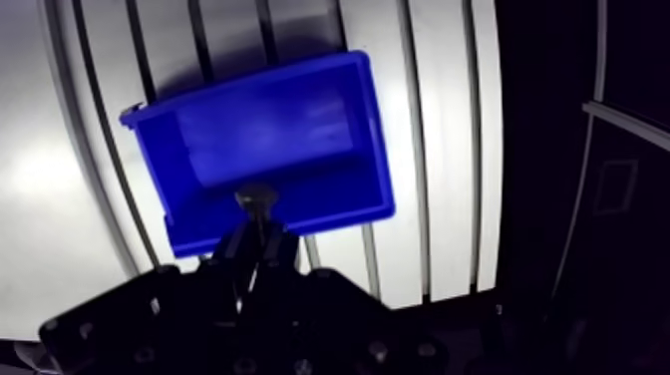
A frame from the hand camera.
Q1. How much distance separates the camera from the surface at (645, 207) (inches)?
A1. About 45.5 in from the camera.

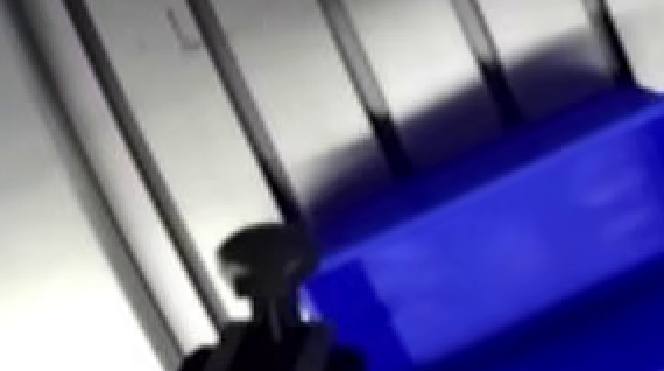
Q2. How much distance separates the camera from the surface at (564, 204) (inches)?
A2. About 14.5 in from the camera.

